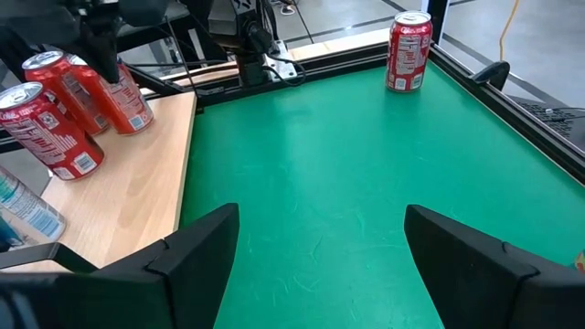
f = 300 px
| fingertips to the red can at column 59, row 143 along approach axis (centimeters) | 25.6 |
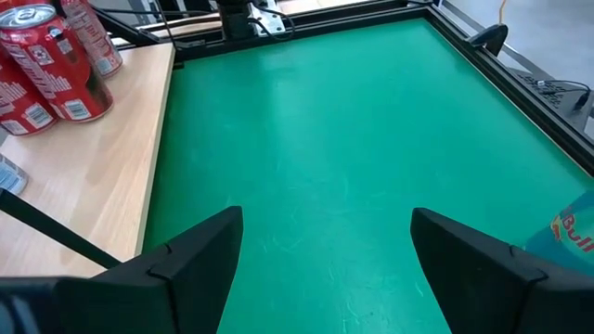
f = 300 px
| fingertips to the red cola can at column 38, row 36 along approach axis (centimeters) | 23.2 |
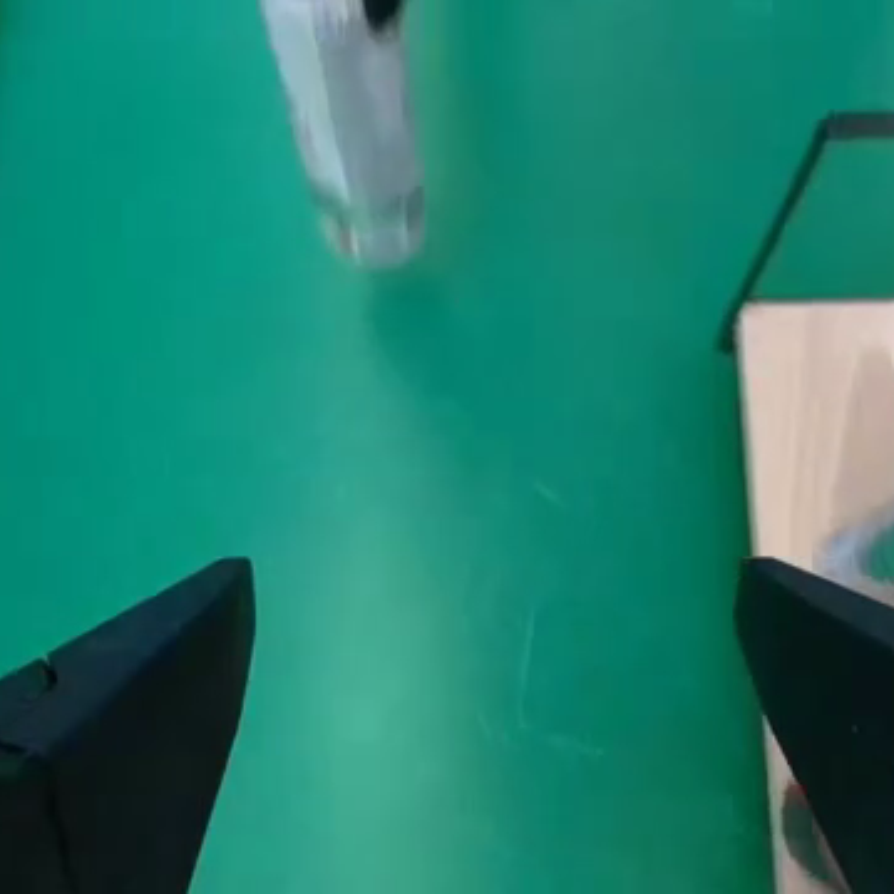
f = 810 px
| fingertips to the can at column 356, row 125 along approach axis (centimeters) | 28.5 |
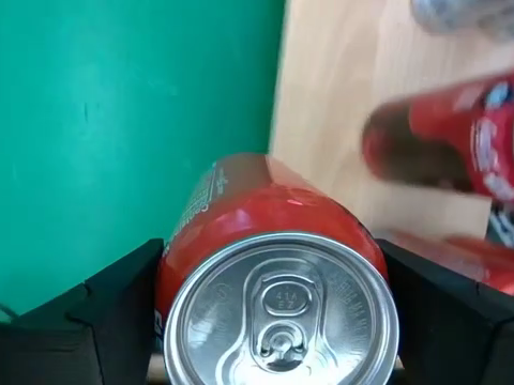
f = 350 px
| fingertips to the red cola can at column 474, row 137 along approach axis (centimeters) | 6.1 |
